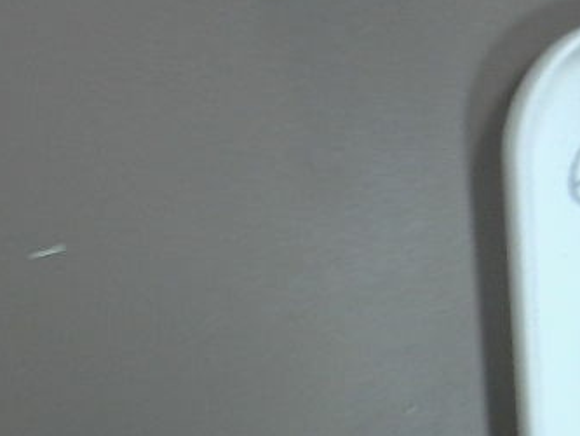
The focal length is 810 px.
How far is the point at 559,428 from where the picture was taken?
308 mm

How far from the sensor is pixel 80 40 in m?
0.21

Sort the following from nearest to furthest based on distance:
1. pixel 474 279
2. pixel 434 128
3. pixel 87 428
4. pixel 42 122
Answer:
1. pixel 42 122
2. pixel 87 428
3. pixel 434 128
4. pixel 474 279

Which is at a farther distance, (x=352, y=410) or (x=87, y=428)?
(x=352, y=410)

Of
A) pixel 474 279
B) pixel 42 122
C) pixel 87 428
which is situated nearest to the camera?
pixel 42 122

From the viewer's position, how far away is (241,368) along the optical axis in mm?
252

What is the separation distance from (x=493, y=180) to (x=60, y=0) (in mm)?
148

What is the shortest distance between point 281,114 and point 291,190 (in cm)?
2.3

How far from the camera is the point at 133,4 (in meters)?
0.21

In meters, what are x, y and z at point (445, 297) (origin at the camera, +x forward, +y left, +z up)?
(0.275, -0.051, -0.027)

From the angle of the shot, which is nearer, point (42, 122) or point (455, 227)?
point (42, 122)

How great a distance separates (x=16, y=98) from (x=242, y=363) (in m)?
0.10

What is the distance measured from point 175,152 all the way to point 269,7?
1.87 inches

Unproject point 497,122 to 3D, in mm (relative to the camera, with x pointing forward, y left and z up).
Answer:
(267, -65, 30)

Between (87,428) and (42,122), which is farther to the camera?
(87,428)

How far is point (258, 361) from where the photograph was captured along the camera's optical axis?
25.3 centimetres

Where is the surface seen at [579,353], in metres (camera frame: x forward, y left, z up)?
(0.303, -0.104, -0.049)

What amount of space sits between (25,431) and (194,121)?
10.2 centimetres

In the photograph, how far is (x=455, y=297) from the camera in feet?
0.91

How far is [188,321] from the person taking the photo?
241 mm

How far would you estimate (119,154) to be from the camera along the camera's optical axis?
0.722ft

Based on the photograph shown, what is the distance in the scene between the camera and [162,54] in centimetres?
21.9

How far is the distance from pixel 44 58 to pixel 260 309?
98 millimetres
